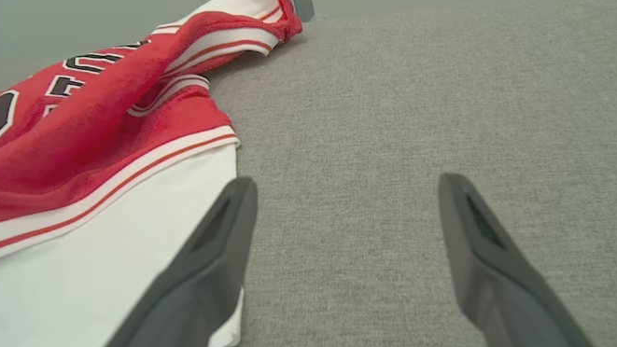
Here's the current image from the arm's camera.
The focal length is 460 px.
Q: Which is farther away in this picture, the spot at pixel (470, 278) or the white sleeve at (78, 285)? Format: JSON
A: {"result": "white sleeve at (78, 285)"}
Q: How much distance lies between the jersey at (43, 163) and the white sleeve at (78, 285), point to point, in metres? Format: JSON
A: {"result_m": 0.070}
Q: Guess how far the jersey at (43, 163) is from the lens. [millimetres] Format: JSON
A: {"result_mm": 246}
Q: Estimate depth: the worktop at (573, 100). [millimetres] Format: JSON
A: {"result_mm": 251}
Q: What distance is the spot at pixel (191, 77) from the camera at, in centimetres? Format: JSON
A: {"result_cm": 32.9}
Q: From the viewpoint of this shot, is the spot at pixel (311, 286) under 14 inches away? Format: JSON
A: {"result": true}
